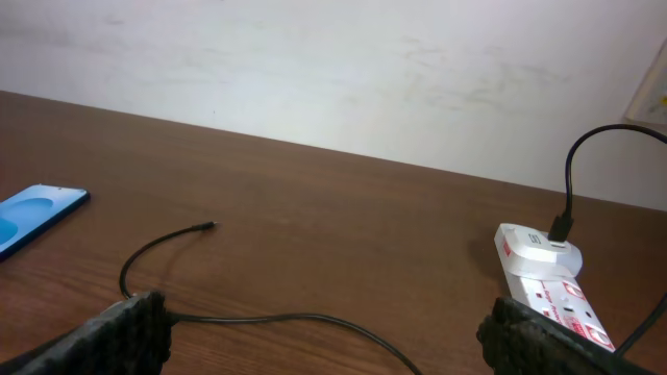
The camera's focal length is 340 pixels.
If I wanted my jaws lined up with the phone, how far would I slide sideways? Answer in a sentence.
Answer: My estimate is 13.2in left.
Quick check: fingertips to the phone, along the approach axis, how far? Tell me briefly.
Answer: Something like 10.2in.
